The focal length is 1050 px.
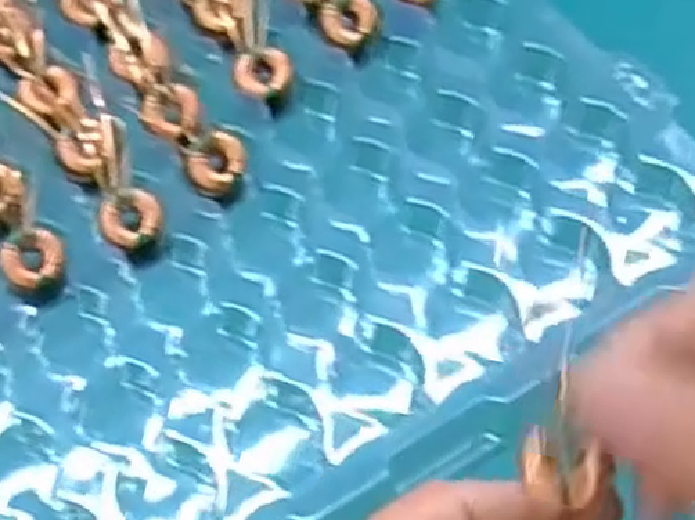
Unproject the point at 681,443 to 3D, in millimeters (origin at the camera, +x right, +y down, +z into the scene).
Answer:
(70, 39, 231)

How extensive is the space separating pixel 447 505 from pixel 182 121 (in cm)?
18.3

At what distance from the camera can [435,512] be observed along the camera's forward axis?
0.26 meters

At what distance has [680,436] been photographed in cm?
23.1

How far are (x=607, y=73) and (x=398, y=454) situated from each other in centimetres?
16.4

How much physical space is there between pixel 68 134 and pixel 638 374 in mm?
220

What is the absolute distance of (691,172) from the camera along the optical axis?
374 mm

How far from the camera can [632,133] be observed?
0.38 m

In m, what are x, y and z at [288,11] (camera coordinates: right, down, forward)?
(-0.023, -0.094, 0.404)

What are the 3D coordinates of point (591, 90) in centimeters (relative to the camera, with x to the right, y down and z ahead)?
(8.6, -6.0, 38.8)

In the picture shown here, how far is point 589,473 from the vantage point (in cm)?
25.3

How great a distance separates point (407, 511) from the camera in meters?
0.26

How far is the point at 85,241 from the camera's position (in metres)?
0.35

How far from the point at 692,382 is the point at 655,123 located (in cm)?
16.9

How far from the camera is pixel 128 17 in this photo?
0.40 meters

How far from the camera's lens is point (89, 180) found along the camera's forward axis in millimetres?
364
